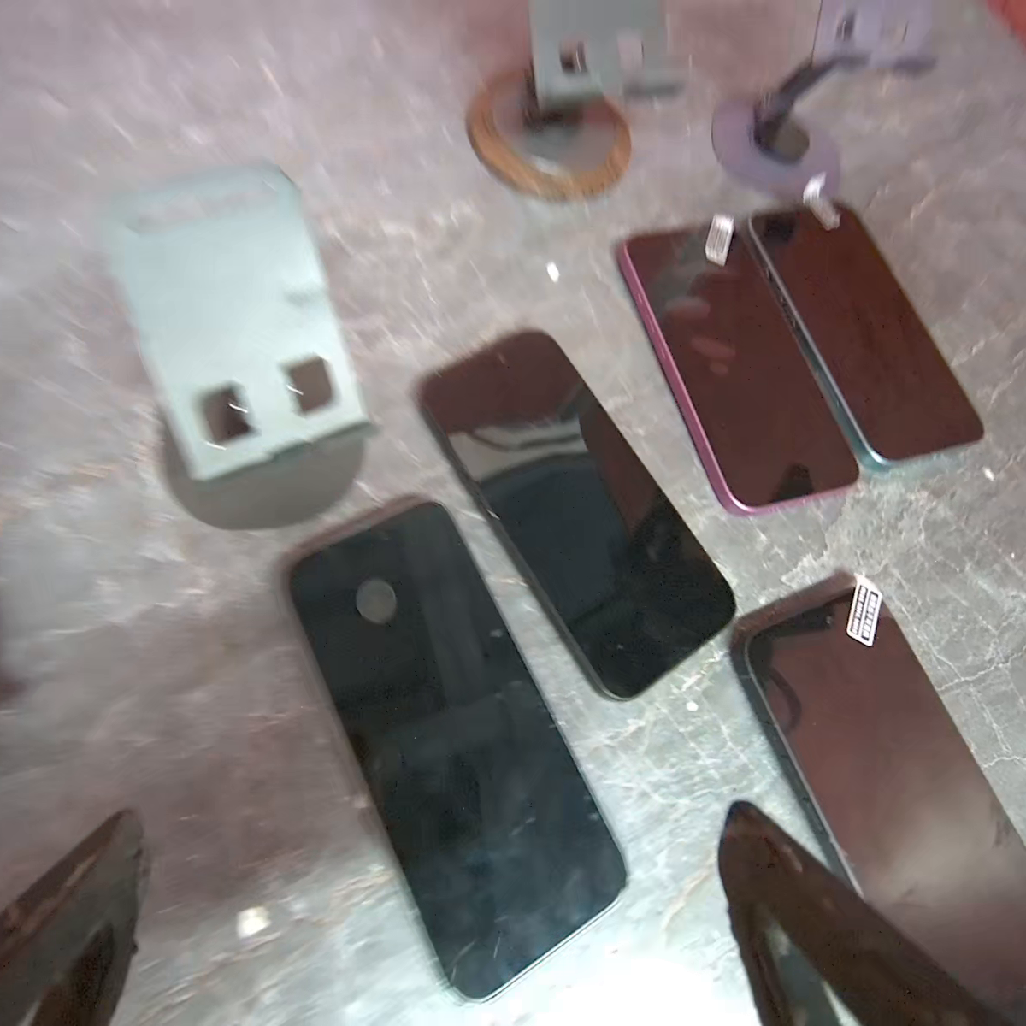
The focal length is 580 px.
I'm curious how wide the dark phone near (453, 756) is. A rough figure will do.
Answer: Best guess: 7 cm.
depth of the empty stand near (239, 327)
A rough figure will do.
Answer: Roughly 18 cm.
